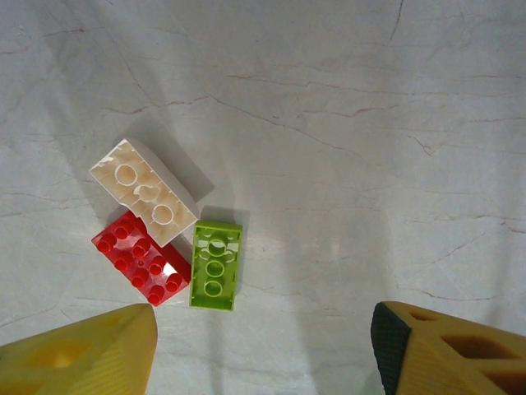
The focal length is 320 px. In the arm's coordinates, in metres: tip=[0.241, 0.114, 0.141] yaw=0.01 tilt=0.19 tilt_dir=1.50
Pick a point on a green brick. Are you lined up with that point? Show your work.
Green brick: at (216, 263)
Going straight down, the gripper lands at: (259, 199)
Gap right in the image ≈ -0.030 m
Gap up in the image ≈ -0.045 m
Image right, in the arm's axes = (cos(yaw), sin(yaw)) = (cos(0.01), sin(0.01)) = (1.000, 0.010)
Image up, in the arm's axes = (-sin(yaw), cos(yaw)) = (-0.010, 1.000)
Move = gap right × image right + gap up × image up = -0.030 × (1.000, 0.010) + (-0.045) × (-0.010, 1.000) = (-0.030, -0.045) m
Goal = tip + move = (0.241, 0.114) + (-0.030, -0.045) = (0.211, 0.069) m
Distance to move = √((-0.030)² + (-0.045)²) = 0.054 m
Lined up (within 0.02 m)? 0.054 ≥ 0.02, so no
